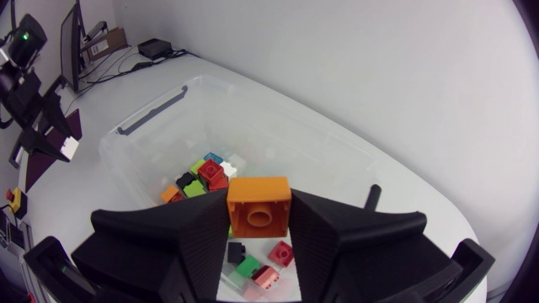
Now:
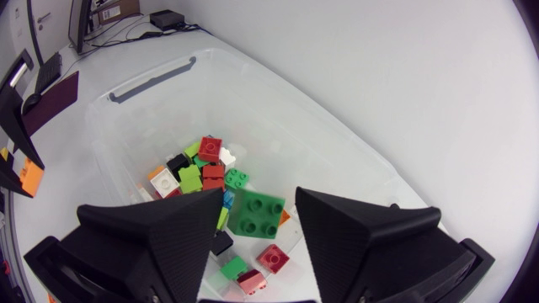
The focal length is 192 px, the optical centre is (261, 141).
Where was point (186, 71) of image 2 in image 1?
[181, 99]
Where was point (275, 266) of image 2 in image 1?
[285, 260]
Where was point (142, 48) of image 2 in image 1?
[136, 79]
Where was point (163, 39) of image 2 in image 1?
[155, 69]
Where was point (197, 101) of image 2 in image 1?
[195, 124]
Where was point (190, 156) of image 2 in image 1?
[196, 174]
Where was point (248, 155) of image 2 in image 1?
[248, 164]
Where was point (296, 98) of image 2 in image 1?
[277, 108]
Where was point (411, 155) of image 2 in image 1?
[404, 139]
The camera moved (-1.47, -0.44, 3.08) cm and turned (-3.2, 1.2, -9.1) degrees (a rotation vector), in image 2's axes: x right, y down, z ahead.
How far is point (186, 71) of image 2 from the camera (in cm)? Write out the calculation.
Same point in image 1: (181, 99)
Lens distortion: too large to triangulate
Estimated depth ≈ 22.5 cm
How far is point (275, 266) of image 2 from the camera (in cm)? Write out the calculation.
Same point in image 1: (285, 260)
Lens distortion: too large to triangulate
Estimated depth ≈ 21.6 cm
